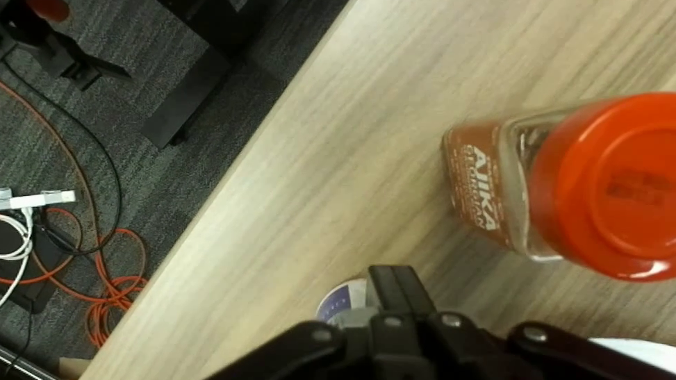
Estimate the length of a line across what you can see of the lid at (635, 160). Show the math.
Actual size ≈ 4.1 cm
Edge pixels: (635, 95), (635, 280)
Apparent size = 280 - 95 = 185 px
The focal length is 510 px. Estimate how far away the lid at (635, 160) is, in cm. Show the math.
Distance = focal length · actual size / apparent size = 510 · 4.1 / 185 = 11.3 cm
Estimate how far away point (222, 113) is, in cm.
123.6
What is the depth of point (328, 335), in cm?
11.9
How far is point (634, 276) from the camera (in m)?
0.117
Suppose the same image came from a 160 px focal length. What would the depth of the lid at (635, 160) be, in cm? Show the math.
Distance = focal length · actual size / apparent size = 160 · 4.1 / 185 = 3.5 cm
